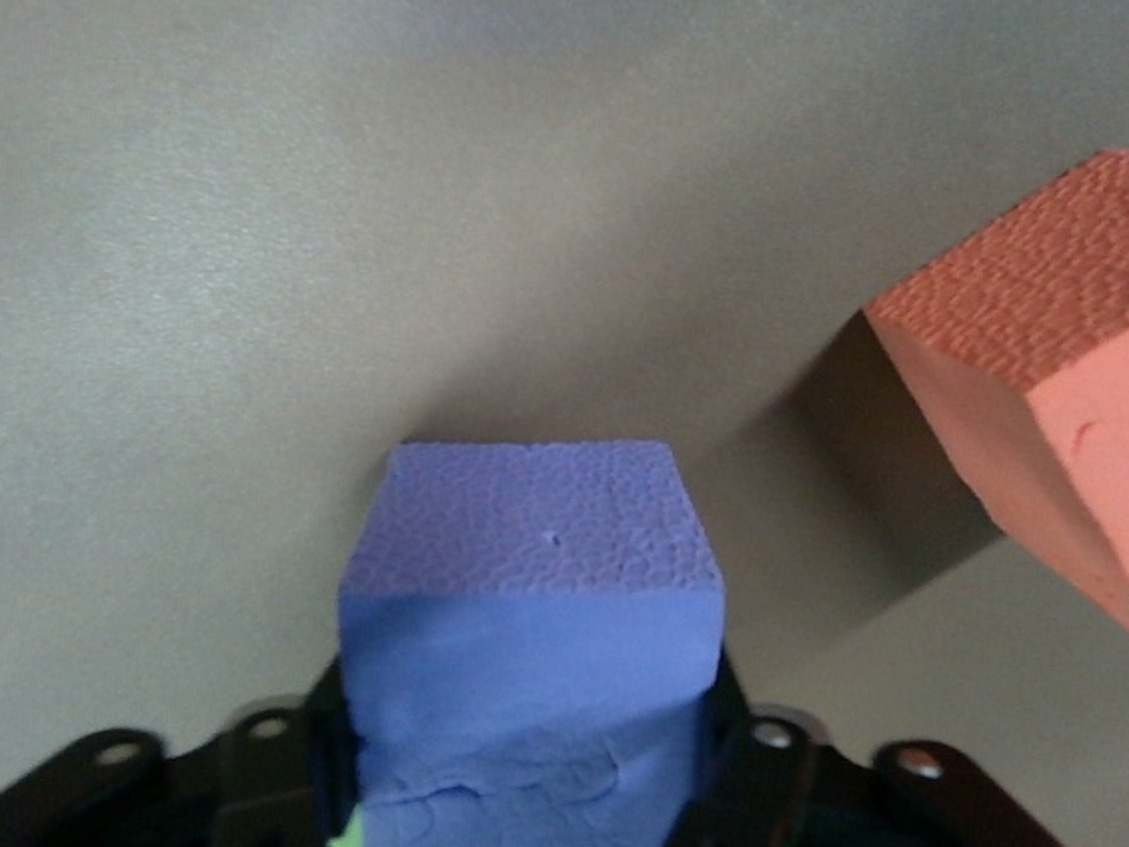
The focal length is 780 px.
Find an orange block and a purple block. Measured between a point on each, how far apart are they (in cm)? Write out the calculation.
Orange block: at (1053, 345), depth ≈ 11.9 cm
Purple block: at (533, 589), depth ≈ 12.0 cm
Offset across the image ≈ 8.9 cm
Depth offset = 12.0 − 11.9 = 0.1 cm
Total distance = √(offset across the image² + depth offset²) = √(8.9² + 0.1²) = 8.9 cm
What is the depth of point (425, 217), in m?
0.156
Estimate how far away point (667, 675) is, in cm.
12.5
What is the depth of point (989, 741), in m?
0.211
